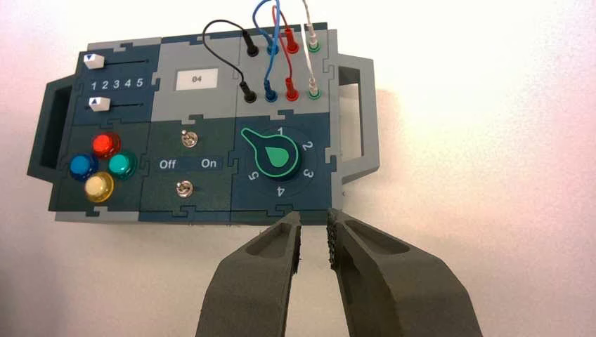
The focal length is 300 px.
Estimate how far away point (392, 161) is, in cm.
37.5
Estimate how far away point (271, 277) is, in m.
0.07
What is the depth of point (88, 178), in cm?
32.4
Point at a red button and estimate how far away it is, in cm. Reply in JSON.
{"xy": [106, 142], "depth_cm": 32.4}
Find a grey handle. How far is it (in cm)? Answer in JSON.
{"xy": [356, 71], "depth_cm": 32.2}
